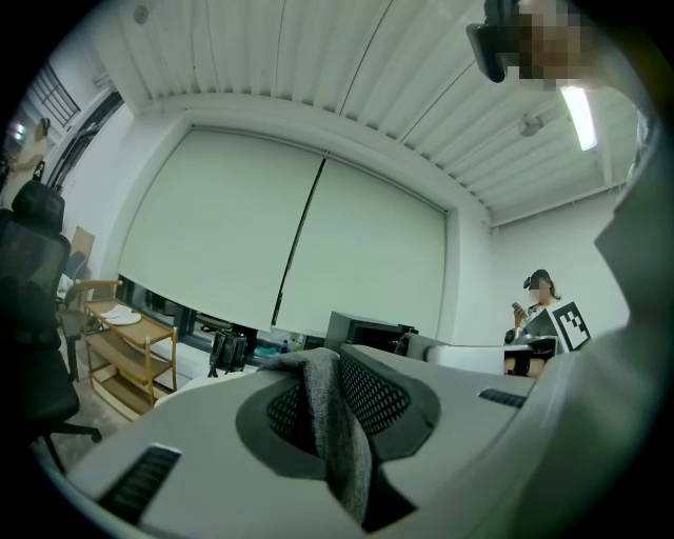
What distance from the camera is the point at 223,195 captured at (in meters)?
1.16

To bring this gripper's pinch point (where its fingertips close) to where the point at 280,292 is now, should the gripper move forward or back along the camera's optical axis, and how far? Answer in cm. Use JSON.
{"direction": "forward", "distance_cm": 109.5}

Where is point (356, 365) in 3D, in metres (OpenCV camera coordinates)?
(0.012, 0.062, 0.092)

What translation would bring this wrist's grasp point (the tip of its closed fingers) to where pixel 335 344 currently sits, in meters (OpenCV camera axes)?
(-0.017, 0.366, 0.723)

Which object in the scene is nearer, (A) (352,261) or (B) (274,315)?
(B) (274,315)

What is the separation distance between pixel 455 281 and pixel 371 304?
42.30 inches

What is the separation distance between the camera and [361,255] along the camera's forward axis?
4.716 ft

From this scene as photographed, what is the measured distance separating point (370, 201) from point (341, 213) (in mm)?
362

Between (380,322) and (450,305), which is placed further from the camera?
(450,305)

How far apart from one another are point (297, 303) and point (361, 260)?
2.217 feet

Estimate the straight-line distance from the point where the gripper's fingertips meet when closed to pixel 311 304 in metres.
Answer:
1.19

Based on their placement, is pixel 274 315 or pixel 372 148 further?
pixel 372 148

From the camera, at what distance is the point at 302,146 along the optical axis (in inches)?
55.34

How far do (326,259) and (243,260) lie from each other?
67.9 centimetres

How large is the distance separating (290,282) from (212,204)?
98.9cm

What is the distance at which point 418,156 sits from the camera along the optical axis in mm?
1524

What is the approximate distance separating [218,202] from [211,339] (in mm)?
1275

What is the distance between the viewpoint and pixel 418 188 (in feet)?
5.51

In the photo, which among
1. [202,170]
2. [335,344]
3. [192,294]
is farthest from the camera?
[202,170]

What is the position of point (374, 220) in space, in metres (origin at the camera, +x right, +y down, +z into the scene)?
(0.374, -0.491, 1.532)

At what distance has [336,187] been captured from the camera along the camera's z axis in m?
1.47

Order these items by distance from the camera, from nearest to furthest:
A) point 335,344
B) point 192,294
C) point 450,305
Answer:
point 335,344 < point 192,294 < point 450,305

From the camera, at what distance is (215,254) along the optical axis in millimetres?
1093

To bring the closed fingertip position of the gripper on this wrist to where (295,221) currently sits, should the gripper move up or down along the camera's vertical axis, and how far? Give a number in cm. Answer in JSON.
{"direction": "up", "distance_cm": 46.4}

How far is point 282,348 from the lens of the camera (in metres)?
1.47

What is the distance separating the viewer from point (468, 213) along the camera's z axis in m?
1.77

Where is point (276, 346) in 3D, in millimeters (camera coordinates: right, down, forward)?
(-669, 859, 1593)
